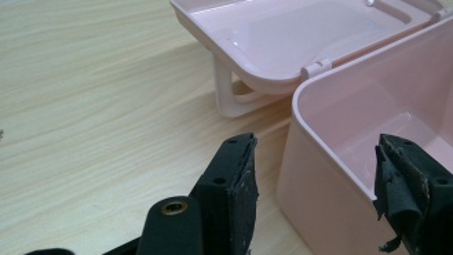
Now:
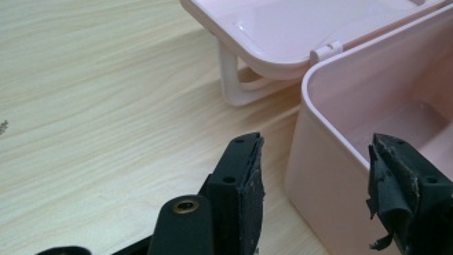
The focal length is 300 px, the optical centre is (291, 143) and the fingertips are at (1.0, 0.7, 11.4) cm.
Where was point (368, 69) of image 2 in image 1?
[355, 85]
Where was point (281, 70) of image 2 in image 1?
[272, 86]
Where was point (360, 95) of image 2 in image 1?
[348, 109]
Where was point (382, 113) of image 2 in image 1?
[369, 127]
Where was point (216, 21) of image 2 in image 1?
[211, 36]
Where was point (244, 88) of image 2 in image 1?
[237, 101]
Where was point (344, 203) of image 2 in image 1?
[334, 213]
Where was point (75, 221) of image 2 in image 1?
[68, 230]
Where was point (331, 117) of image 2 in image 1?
[319, 131]
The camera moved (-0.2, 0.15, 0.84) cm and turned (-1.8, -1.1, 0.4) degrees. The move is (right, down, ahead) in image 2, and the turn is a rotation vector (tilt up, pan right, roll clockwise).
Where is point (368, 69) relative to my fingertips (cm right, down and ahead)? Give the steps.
Same point in image 1: (355, 85)
Lens distortion: small
With the camera's turn undone = (355, 85) rotated by (1.8, 1.1, -0.4) degrees = (361, 74)
Disparity in x = 361 - 368 = -7 px, too small to triangulate
Depth by eye ≈ 21.6 cm
Right of the camera = (x - centre x) × depth / focal length = (368 - 291) × 21.6 / 300 = 5.5 cm
Down from the camera = (y - centre y) × depth / focal length = (69 - 143) × 21.6 / 300 = -5.3 cm
From the fingertips = (right, down, depth) - fingertips = (5.5, -5.3, 21.6) - (1.0, 0.7, 11.4) = (4.5, -6.0, 10.2) cm
Between the fingers? no
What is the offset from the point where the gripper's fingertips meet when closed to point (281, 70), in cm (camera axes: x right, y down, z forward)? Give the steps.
Same point in image 1: (272, 86)
Lens distortion: small
With the camera's turn undone = (272, 86) rotated by (1.8, 1.1, -0.4) degrees = (277, 76)
Disparity in y = 76 - 70 = 6 px, too small to triangulate
Depth by eye ≈ 18.9 cm
Right of the camera = (x - centre x) × depth / focal length = (281 - 291) × 18.9 / 300 = -0.6 cm
Down from the camera = (y - centre y) × depth / focal length = (70 - 143) × 18.9 / 300 = -4.6 cm
From the fingertips = (right, down, depth) - fingertips = (-0.6, -4.6, 18.9) - (1.0, 0.7, 11.4) = (-1.6, -5.3, 7.5) cm
Between the fingers? no
